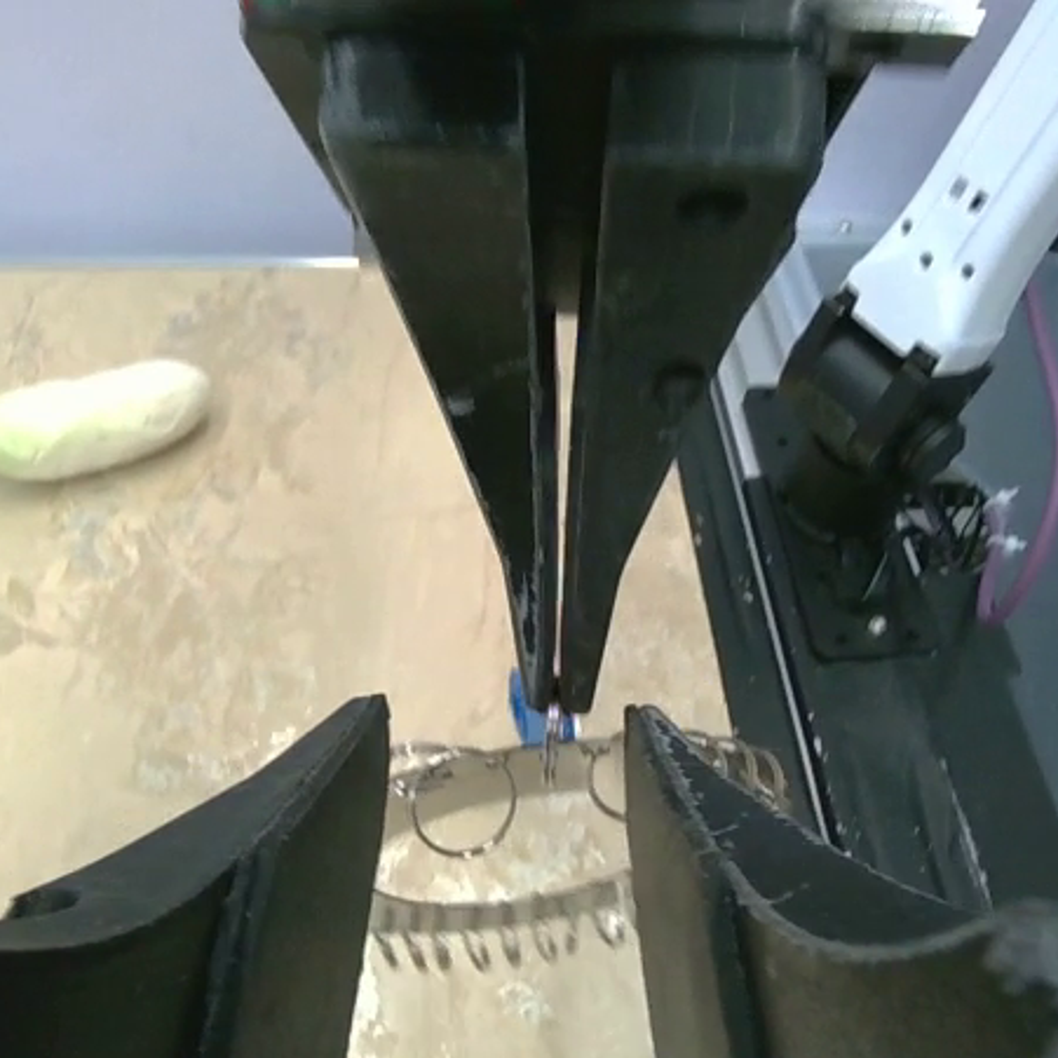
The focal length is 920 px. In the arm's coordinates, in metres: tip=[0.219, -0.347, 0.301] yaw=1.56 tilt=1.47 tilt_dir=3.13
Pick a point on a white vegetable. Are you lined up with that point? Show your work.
White vegetable: pixel (57, 428)
Going straight down, the gripper lands at: (504, 1030)
Gap right in the picture ≈ -0.251 m
Gap up in the picture ≈ 0.284 m
Picture right, in the arm's axes = (cos(yaw), sin(yaw)) = (cos(1.56), sin(1.56)) = (0.011, 1.000)
Picture up, in the arm's axes = (-sin(yaw), cos(yaw)) = (-1.000, 0.011)
Move = gap right × picture right + gap up × picture up = -0.251 × (0.011, 1.000) + 0.284 × (-1.000, 0.011) = (-0.287, -0.248) m
Target = tip + move = (0.219, -0.347) + (-0.287, -0.248) = (-0.068, -0.595) m
Length of the move = √((-0.287)² + (-0.248)²) = 0.379 m
Lined up (within 0.02 m)? 0.379 ≥ 0.02, so no
